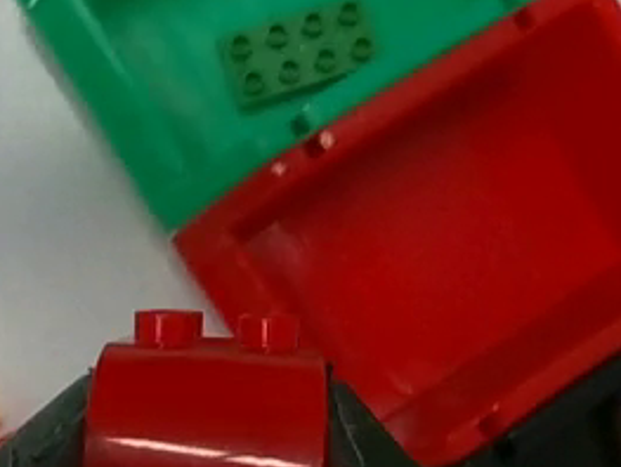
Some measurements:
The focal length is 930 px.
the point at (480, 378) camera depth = 14.3 inches.
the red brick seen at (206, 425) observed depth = 4.9 inches.
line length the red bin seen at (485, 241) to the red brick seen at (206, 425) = 11.6 inches.
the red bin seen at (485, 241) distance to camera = 16.0 inches.
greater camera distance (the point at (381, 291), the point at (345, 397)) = The point at (381, 291).
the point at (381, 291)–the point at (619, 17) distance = 5.5 inches.
